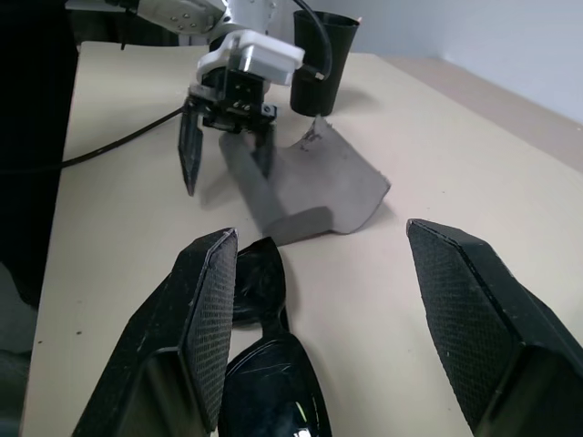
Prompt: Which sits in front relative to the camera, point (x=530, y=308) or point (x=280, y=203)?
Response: point (x=530, y=308)

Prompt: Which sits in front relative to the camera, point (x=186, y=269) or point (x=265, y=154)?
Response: point (x=186, y=269)

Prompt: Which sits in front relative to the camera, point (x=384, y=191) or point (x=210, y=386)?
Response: point (x=210, y=386)

